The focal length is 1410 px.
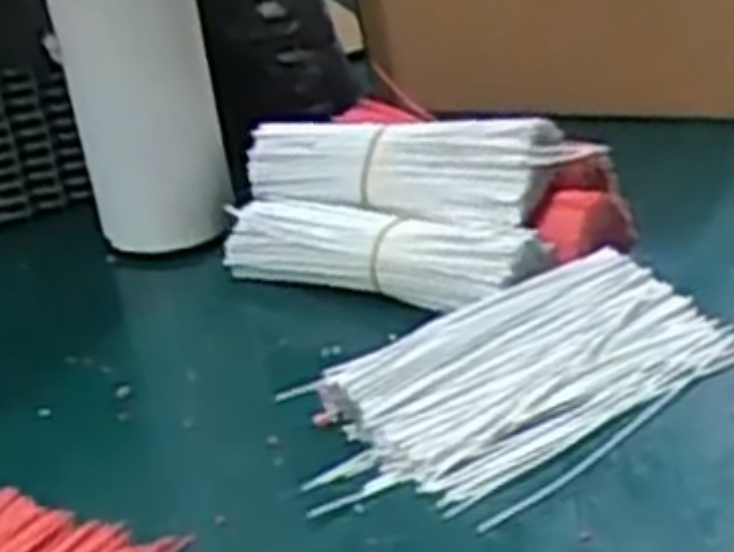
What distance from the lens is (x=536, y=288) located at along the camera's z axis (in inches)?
22.08

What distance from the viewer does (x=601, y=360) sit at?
530 millimetres

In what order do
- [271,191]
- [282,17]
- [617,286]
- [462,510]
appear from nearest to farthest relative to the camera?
[462,510] < [617,286] < [271,191] < [282,17]

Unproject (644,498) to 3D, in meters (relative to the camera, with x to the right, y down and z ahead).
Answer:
(0.091, 0.073, 0.453)

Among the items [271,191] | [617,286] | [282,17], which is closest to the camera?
[617,286]

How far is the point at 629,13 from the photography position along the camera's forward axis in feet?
2.443

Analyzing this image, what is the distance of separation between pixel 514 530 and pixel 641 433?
0.069m

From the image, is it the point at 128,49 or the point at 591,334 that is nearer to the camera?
the point at 591,334

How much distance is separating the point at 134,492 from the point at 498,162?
0.212 metres

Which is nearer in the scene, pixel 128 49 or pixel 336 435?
pixel 336 435

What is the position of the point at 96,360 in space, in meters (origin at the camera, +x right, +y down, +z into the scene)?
(-0.111, 0.035, 0.593)

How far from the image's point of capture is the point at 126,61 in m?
0.682

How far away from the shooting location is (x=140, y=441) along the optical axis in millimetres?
525

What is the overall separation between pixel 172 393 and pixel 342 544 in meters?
0.129

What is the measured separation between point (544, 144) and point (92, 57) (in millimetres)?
225

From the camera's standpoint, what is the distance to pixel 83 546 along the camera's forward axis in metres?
0.463

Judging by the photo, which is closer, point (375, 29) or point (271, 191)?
point (271, 191)

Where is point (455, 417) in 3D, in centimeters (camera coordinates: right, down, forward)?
(3.2, 5.1, 50.7)

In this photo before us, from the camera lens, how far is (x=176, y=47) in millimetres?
682

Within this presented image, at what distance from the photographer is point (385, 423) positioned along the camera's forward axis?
1.659 feet

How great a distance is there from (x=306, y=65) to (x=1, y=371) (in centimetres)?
24.7

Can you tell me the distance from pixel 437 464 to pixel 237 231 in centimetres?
19.8

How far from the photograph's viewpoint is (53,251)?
0.697m
